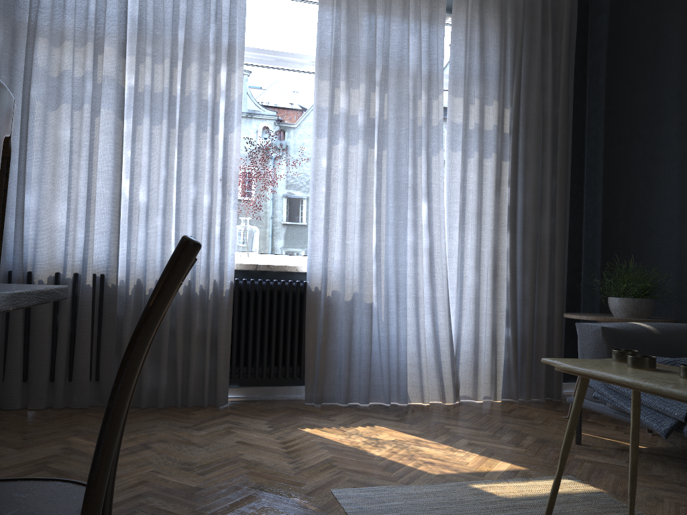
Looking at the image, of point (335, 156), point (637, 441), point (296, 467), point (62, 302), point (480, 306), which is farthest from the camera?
point (480, 306)

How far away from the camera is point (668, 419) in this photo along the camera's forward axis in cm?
224

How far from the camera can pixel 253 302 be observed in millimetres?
3540

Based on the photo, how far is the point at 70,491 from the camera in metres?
0.97

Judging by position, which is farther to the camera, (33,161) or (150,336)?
(33,161)

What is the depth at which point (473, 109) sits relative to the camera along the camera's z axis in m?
3.86

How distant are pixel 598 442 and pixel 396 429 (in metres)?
1.00

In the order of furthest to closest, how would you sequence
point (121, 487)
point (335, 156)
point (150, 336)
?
1. point (335, 156)
2. point (121, 487)
3. point (150, 336)

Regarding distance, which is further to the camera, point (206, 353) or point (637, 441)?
point (206, 353)

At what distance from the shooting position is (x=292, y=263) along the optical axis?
395 cm

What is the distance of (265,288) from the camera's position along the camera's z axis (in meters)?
3.58

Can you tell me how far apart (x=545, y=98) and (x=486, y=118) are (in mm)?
494

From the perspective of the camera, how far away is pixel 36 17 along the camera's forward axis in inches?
127

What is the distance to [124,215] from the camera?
332 cm

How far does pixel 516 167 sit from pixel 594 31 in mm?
1296

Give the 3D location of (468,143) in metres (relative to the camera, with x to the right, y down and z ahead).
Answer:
(0.81, -0.80, 3.84)

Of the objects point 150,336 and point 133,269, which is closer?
point 150,336

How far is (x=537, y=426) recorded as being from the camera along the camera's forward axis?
10.6ft

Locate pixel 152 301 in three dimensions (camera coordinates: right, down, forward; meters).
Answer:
(-0.25, 0.05, 0.78)

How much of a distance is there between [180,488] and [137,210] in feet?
5.66

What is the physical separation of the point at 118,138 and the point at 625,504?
2987 millimetres

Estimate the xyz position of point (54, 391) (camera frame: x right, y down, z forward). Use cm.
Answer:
(-156, 68, 322)

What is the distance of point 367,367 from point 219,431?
1.07 meters
